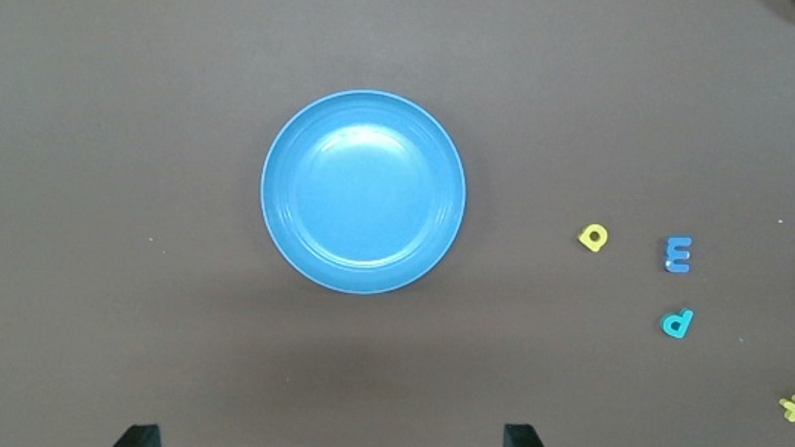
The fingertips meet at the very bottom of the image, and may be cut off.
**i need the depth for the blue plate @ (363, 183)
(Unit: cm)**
Roughly 57.7cm.

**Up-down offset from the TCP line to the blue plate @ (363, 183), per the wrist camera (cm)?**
Offset is 6.1cm up.

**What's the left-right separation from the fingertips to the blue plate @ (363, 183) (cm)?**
Roughly 0.3cm right.

